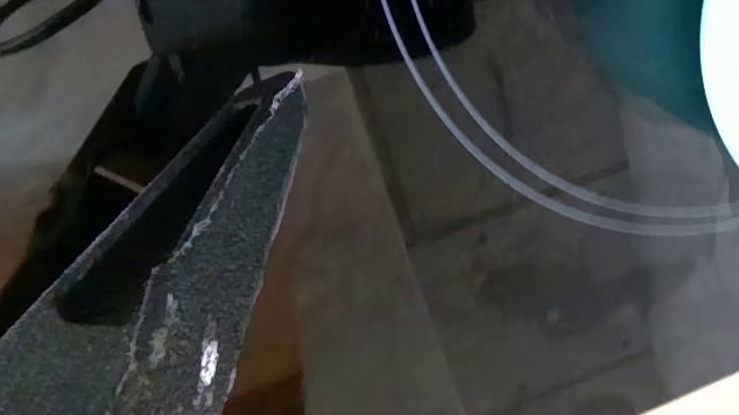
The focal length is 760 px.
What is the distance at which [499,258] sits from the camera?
190 millimetres

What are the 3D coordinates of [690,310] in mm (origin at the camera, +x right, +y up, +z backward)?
(94, -31, -213)

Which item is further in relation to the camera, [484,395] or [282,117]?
[484,395]

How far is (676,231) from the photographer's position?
0.197 m

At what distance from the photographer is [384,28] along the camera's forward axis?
155 mm

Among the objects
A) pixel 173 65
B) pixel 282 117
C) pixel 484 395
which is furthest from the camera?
pixel 484 395

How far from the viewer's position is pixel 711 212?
196 mm

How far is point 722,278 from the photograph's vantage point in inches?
8.23

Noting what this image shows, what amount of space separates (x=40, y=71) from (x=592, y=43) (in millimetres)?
111

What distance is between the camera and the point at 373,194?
0.572ft

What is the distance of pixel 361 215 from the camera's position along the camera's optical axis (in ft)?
0.580

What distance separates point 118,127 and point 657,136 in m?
0.122

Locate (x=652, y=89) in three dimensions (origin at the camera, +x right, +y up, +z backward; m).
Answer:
(0.068, 0.028, -0.174)

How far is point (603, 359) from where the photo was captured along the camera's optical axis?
215 mm

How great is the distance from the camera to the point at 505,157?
17.6 centimetres

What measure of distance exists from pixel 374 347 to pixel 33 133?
91 mm

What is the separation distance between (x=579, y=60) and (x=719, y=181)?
0.194ft

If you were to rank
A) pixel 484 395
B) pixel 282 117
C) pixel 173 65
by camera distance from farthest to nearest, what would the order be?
pixel 484 395 > pixel 173 65 > pixel 282 117

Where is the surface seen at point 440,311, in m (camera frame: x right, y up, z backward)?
(0.019, -0.026, -0.196)

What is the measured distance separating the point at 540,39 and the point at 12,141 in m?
0.106

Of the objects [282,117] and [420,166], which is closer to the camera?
[282,117]

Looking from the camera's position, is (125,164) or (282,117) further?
(125,164)

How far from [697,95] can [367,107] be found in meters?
0.083
